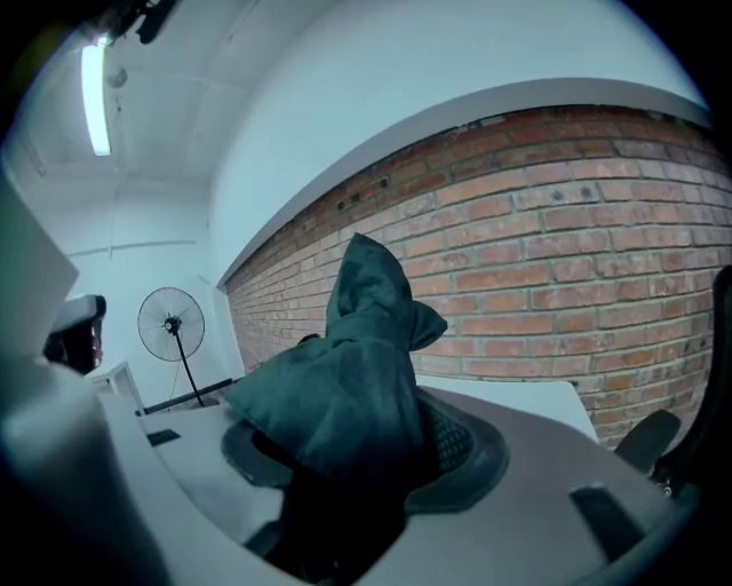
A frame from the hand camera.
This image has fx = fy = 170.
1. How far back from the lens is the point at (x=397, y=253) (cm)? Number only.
50.0
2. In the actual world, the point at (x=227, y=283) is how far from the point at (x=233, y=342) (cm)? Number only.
82.9
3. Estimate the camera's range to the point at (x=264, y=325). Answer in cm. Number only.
123.7
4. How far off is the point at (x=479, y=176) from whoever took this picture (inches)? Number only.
13.0
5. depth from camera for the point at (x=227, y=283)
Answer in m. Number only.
2.008
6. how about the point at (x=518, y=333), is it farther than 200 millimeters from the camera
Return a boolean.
true
